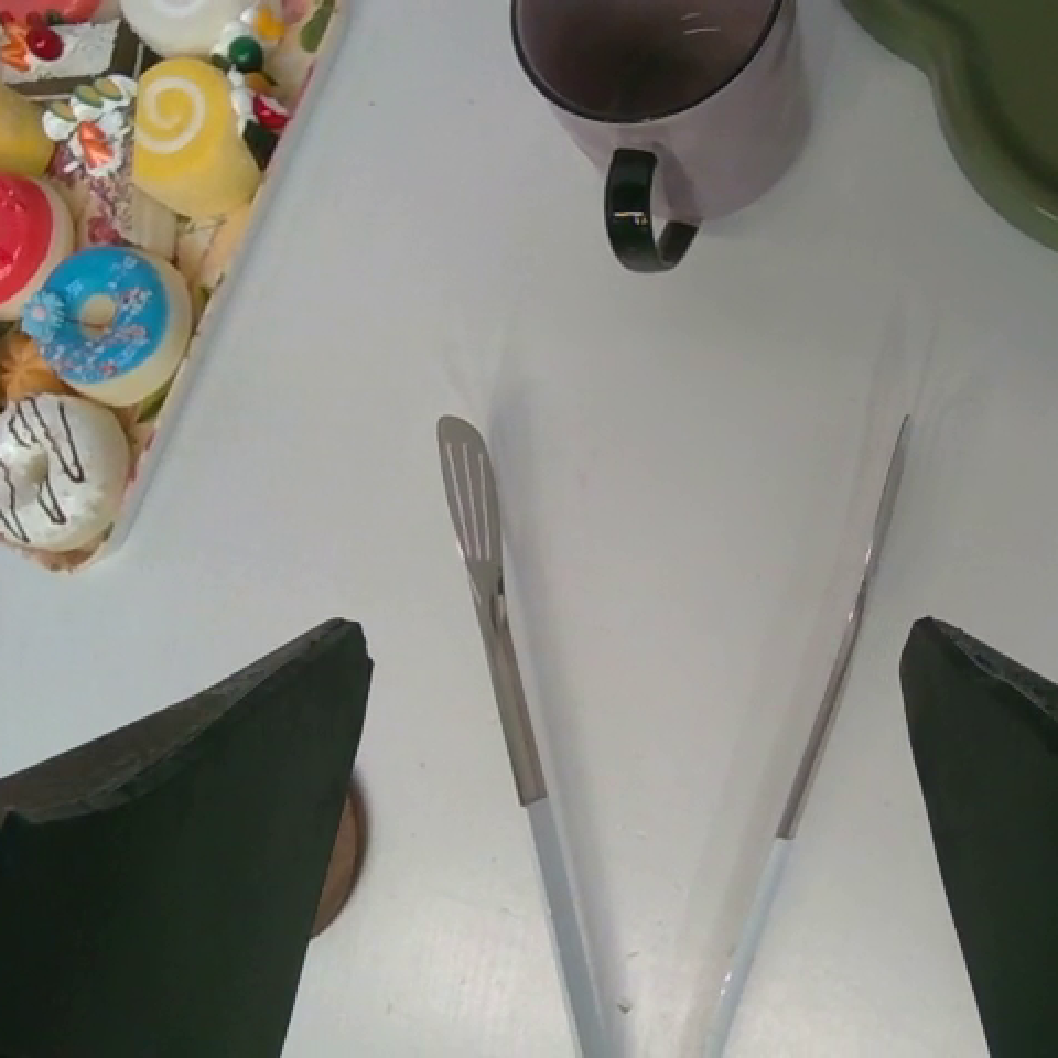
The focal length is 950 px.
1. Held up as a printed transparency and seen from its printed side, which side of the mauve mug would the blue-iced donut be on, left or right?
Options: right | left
left
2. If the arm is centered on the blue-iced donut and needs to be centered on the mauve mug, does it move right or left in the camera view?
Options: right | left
right
